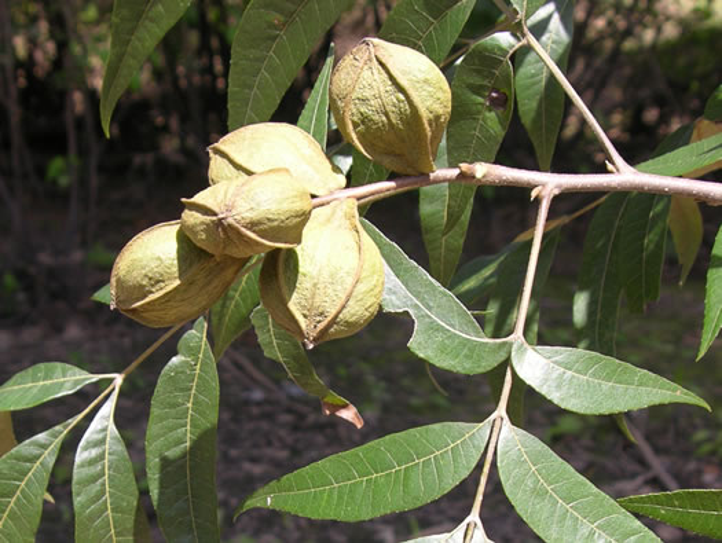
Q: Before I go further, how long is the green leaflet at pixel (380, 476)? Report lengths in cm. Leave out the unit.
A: 7.5
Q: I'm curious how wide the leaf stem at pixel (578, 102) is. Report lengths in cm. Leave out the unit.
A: 0.3
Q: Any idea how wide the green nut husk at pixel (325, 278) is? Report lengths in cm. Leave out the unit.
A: 3.3
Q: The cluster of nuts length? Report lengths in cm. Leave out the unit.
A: 10.7
